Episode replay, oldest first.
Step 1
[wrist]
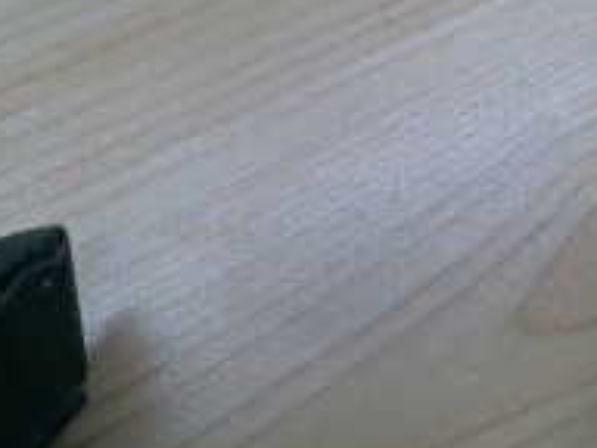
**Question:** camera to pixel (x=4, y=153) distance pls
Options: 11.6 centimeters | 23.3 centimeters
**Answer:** 11.6 centimeters

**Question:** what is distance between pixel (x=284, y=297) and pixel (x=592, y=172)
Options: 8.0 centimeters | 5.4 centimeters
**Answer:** 5.4 centimeters

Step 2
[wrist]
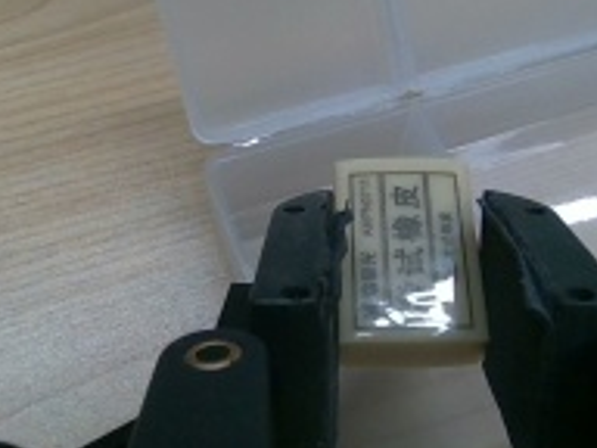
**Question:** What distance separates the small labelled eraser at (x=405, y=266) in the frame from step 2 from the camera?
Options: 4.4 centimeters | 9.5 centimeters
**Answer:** 9.5 centimeters

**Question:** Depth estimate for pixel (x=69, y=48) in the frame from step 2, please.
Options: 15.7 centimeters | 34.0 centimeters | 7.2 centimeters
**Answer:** 15.7 centimeters

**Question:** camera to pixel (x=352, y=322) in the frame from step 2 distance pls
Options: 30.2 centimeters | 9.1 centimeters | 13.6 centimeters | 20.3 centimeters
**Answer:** 9.1 centimeters

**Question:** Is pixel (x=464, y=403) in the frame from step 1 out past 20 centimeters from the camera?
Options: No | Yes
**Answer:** No

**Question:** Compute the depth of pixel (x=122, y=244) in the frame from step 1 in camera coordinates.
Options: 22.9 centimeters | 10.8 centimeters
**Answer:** 10.8 centimeters

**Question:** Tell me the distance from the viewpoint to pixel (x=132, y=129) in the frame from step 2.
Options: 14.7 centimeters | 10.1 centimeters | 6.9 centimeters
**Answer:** 14.7 centimeters

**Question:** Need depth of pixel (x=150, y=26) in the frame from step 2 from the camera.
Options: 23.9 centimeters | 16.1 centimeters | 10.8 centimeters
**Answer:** 16.1 centimeters

